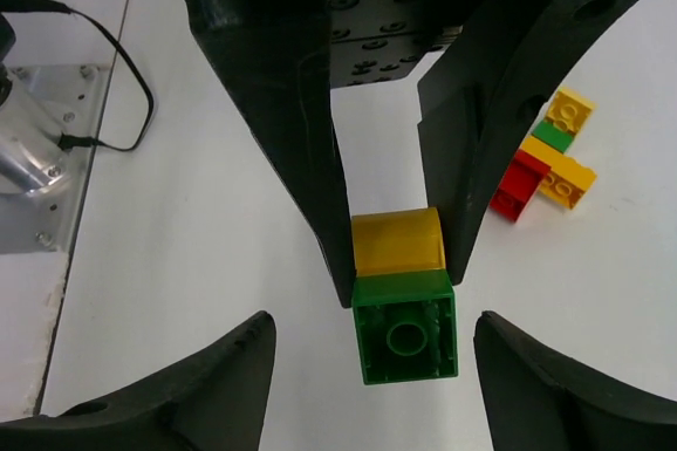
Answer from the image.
If an object sitting exactly at the photo's centre swapped places with the yellow brick at <568, 113>, which way would that object move, left or right?
Answer: right
Suppose a calibration error shifted a marker from the yellow brick at <568, 113> to the yellow lego at <396, 241>. In which direction is the shift, left or right?
Answer: left
Advising a photographer using on-camera flash on two matching objects: which risks being overexposed, the yellow brick at <568, 113> or the yellow lego at <396, 241>?
Answer: the yellow lego
